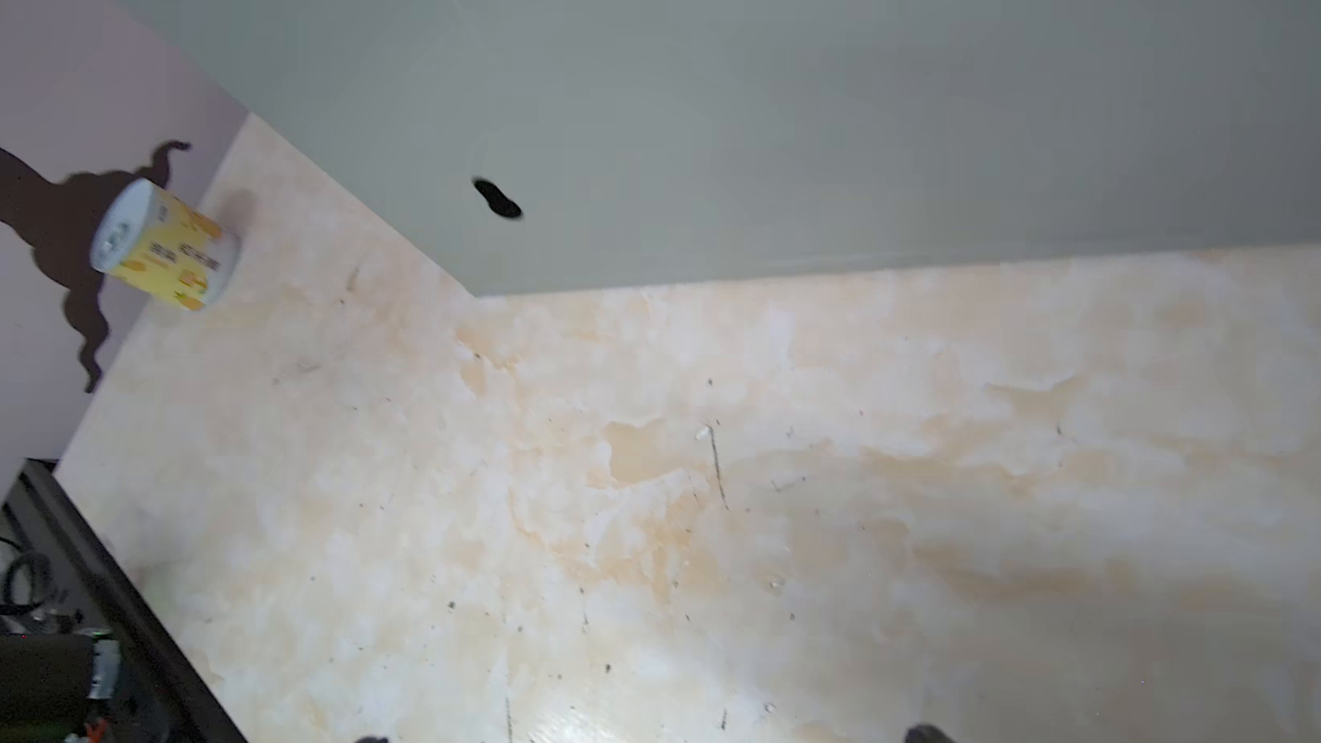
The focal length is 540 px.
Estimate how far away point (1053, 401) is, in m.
0.178
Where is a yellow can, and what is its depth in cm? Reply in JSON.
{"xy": [162, 246], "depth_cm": 40.8}
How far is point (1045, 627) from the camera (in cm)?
16.4
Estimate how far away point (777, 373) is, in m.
0.222
